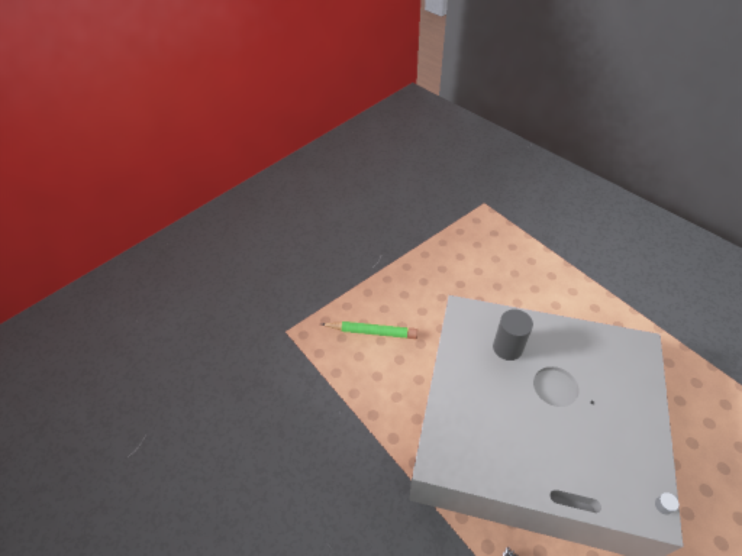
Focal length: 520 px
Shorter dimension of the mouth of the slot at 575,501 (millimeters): 11
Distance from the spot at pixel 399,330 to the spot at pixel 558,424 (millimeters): 202
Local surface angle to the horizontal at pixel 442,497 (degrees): 90
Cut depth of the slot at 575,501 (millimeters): 16
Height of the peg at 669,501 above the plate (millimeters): 11
